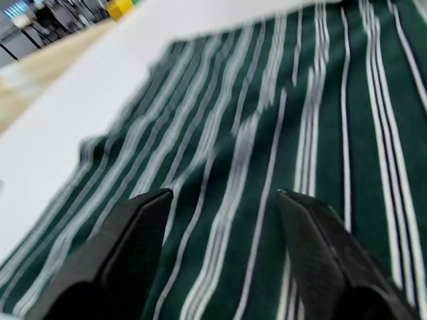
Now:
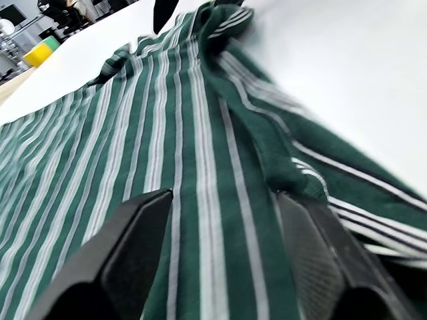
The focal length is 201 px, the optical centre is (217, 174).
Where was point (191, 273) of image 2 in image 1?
moved
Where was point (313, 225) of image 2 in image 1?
on the gripper
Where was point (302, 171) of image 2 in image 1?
out of view
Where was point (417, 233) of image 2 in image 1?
out of view
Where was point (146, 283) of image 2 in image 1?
on the gripper
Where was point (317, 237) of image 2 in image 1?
on the gripper
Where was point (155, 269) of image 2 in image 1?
on the gripper
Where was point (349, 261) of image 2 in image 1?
on the gripper
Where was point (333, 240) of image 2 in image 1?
on the gripper
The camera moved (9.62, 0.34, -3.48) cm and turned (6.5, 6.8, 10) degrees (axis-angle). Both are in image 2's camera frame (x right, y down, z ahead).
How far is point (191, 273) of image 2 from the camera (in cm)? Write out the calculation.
Match in image 1: it moved, so can't triangulate
Estimated depth ≈ 9.8 cm
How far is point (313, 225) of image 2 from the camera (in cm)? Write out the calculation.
Match in image 1: it moves with the camera, so can't triangulate
Estimated depth ≈ 6.3 cm
